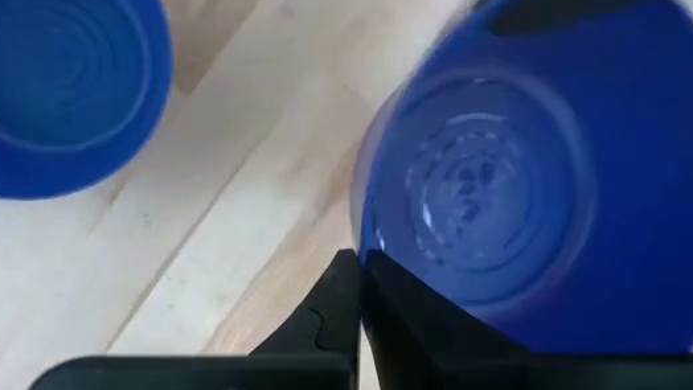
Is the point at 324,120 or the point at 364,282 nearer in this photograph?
the point at 364,282

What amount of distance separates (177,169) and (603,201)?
0.19m

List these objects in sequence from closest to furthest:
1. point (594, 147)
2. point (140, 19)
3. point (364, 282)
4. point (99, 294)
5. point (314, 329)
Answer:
1. point (314, 329)
2. point (364, 282)
3. point (594, 147)
4. point (140, 19)
5. point (99, 294)

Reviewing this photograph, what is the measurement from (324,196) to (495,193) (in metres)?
0.11

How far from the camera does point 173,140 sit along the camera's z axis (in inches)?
8.39

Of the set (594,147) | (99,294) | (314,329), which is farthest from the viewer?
(99,294)

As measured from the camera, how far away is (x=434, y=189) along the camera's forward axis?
14.4cm

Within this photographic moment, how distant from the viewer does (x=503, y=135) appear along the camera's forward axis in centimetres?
14.6

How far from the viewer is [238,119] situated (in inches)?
8.67

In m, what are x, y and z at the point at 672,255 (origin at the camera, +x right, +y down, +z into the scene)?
(0.097, 0.018, 0.134)

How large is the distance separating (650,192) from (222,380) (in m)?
0.15

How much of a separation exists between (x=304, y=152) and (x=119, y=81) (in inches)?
3.86

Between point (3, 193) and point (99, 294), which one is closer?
point (3, 193)

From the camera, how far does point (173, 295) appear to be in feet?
0.74

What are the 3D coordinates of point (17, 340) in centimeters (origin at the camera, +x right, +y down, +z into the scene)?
(-16.8, 7.4, 20.8)

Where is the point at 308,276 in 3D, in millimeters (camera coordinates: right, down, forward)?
(-22, 47, 246)

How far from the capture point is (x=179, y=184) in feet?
0.71

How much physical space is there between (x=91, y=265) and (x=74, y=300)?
0.069 ft

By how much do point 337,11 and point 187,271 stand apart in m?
0.16

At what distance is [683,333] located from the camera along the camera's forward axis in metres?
0.13

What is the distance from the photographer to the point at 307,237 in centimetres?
24.1

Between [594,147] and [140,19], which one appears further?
[140,19]

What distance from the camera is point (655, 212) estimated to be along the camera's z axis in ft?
0.46
